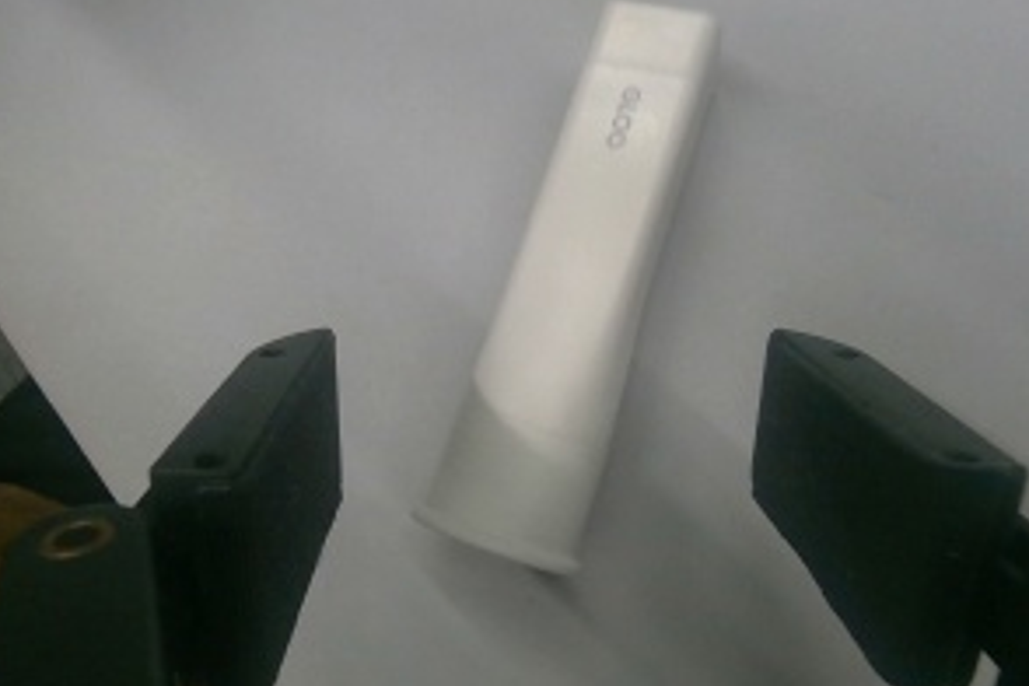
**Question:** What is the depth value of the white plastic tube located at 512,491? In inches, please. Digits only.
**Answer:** 4.2

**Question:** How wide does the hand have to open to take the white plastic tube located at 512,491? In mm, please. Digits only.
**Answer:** 20

